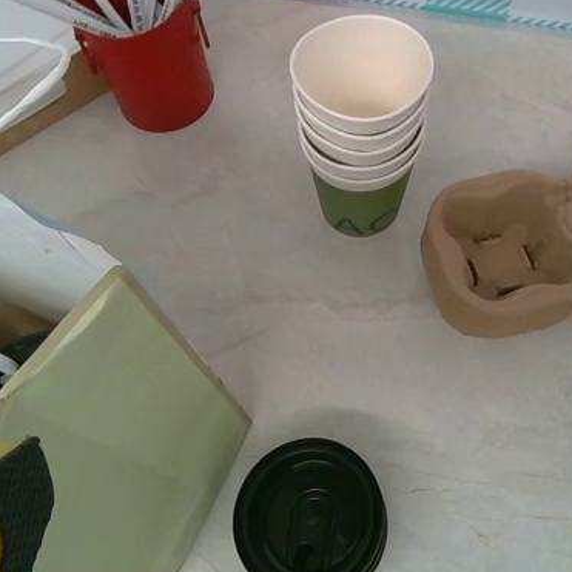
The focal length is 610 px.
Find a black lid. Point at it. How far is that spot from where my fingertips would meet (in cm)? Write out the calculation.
Where the fingertips would meet: pixel (346, 469), depth ~ 9.3 cm
Black lid: pixel (310, 523), depth ~ 36.6 cm
Ahead = object depth - fingertip depth = 36.6 - 9.3 = 27.3 cm
Right of the fingertips ~ -1.7 cm
Down from the fingertips ~ 13.6 cm
Straight-line distance = sqrt(ahead**2 + right**2 + down**2) = sqrt(27.3**2 + (-1.7)**2 + 13.6**2) = 30.5 cm
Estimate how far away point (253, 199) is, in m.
0.529
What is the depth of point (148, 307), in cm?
22.5
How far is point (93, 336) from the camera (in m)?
0.202
